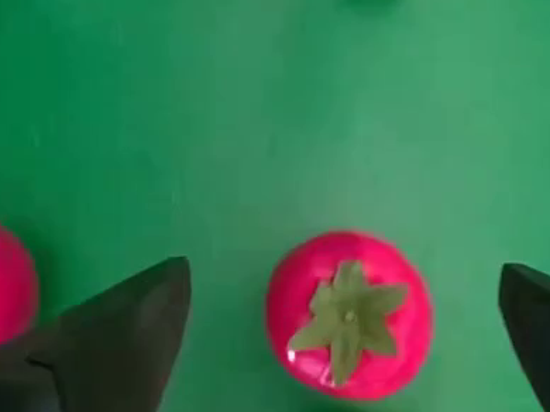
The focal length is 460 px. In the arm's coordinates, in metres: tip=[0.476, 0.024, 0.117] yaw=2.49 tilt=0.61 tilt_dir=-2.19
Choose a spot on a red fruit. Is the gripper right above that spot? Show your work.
Red fruit: at (349, 323)
Going straight down, the gripper lands at: (339, 291)
Offset right in the picture ≈ 0.003 m
Offset up in the picture ≈ -0.010 m
Picture right, in the arm's axes = (cos(yaw), sin(yaw)) = (cos(2.49), sin(2.49)) = (-0.795, 0.606)
Picture up, in the arm's axes = (-sin(yaw), cos(yaw)) = (-0.606, -0.795)
Move = offset right * picture right + offset up * picture up = 0.003 * (-0.795, 0.606) + (-0.010) * (-0.606, -0.795) = (0.004, 0.010) m
Target = tip + move = (0.476, 0.024) + (0.004, 0.010) = (0.480, 0.034) m
Distance to move = sqrt(0.004^2 + 0.010^2) = 0.011 m
Lined up (within 0.02 m)? 0.011 < 0.02, so yes
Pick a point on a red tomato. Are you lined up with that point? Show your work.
Red tomato: at (308, 268)
Going straight down, the gripper lands at: (339, 291)
Offset right in the picture ≈ -0.012 m
Offset up in the picture ≈ 0.009 m
Picture right, in the arm's axes = (cos(yaw), sin(yaw)) = (cos(2.49), sin(2.49)) = (-0.795, 0.606)
Picture up, in the arm's axes = (-sin(yaw), cos(yaw)) = (-0.606, -0.795)
Move = offset right * picture right + offset up * picture up = -0.012 * (-0.795, 0.606) + 0.009 * (-0.606, -0.795) = (0.004, -0.014) m
Target = tip + move = (0.476, 0.024) + (0.004, -0.014) = (0.480, 0.010) m
Distance to move = sqrt(0.004^2 + (-0.014)^2) = 0.015 m
Lined up (within 0.02 m)? 0.015 < 0.02, so yes
